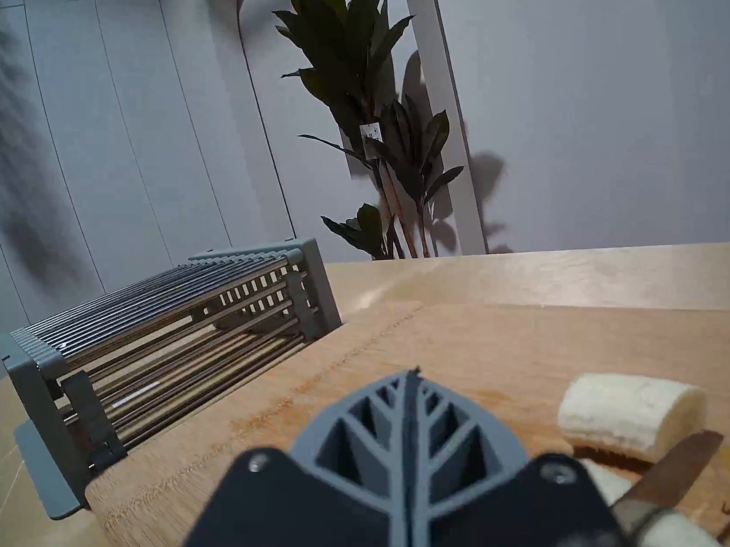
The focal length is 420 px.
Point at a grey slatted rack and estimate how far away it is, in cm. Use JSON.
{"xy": [107, 372], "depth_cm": 23.1}
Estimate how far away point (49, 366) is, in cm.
20.3
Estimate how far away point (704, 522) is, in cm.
10.7
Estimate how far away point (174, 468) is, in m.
0.201
